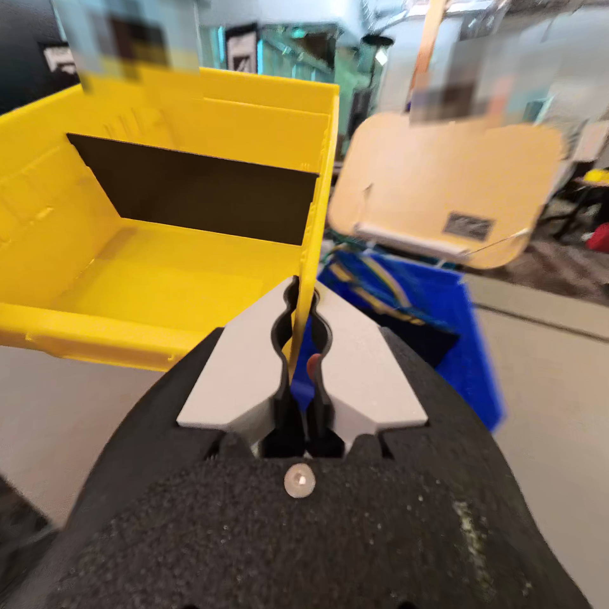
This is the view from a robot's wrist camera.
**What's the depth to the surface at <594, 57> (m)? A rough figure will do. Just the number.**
4.14

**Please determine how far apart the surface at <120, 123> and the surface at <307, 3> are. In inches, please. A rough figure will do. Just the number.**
234

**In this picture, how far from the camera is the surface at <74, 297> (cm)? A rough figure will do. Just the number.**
20

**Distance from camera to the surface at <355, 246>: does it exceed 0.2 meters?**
yes

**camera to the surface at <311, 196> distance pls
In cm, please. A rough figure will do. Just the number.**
21

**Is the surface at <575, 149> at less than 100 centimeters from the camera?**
no

